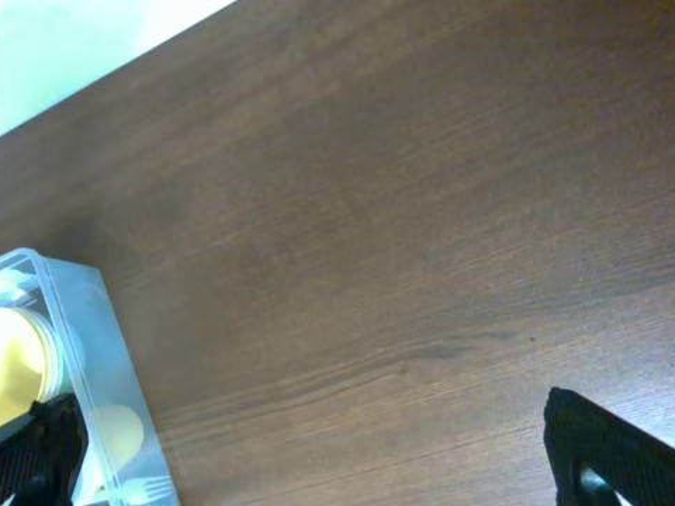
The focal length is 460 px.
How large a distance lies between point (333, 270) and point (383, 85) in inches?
7.26

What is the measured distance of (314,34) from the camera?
18.13 inches

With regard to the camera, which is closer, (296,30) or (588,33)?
(588,33)

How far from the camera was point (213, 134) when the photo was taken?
1.550 feet

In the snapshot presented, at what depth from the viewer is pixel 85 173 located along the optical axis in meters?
0.501

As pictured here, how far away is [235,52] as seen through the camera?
47.7cm

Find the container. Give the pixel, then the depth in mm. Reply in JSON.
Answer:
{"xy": [82, 350], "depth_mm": 398}

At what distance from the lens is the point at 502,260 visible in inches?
15.93

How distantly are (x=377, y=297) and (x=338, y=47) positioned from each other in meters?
0.250

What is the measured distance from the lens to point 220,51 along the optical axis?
1.576 feet

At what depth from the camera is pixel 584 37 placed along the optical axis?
1.344 feet

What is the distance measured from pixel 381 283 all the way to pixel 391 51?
0.224m

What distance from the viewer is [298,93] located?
18.02 inches

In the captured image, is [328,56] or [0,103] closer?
[328,56]

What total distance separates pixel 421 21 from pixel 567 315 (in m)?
0.298

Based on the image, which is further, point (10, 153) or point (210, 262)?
point (10, 153)

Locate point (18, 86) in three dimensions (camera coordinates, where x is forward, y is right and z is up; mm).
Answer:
(478, -354, 186)

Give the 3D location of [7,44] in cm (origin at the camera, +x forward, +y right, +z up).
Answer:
(42.6, -32.8, 20.8)
